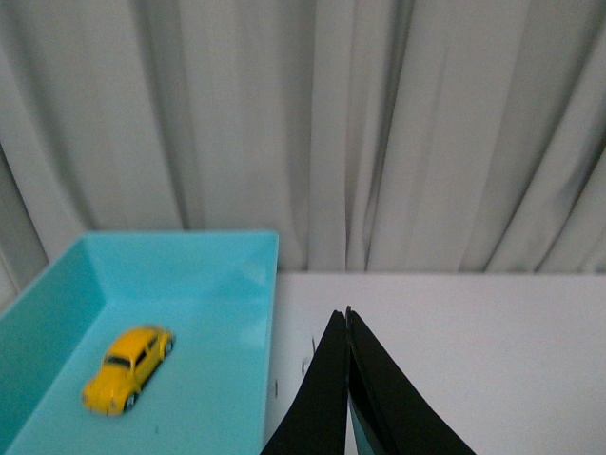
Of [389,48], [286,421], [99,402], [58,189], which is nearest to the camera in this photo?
[286,421]

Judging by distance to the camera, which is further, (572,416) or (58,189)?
(58,189)

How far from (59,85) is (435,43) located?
1.322ft

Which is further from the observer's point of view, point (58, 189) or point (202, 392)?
point (58, 189)

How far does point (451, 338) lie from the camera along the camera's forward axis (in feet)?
1.47

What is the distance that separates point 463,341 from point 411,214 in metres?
0.17

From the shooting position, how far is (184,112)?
43.8 cm

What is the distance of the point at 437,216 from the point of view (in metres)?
0.49

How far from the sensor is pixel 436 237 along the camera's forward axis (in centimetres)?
51.4

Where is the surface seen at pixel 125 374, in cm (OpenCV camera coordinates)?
(-17.1, 14.1, 36.0)

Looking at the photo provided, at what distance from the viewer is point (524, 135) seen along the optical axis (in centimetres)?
45.2

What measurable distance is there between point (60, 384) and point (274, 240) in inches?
10.67

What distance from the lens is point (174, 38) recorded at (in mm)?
400

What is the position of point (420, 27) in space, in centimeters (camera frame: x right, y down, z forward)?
(11.6, -19.7, 37.3)

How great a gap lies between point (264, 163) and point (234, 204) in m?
0.07

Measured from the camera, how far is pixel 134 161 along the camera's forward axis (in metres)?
0.45

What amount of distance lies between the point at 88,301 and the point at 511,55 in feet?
1.79

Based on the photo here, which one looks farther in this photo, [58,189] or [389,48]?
[58,189]

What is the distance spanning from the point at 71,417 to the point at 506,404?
0.42 metres

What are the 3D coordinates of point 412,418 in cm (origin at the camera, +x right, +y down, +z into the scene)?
(1.9, 3.2, 6.4)

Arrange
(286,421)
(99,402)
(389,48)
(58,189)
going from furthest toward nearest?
(58,189), (389,48), (99,402), (286,421)

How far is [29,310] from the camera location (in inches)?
14.51

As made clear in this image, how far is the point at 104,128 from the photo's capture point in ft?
1.44
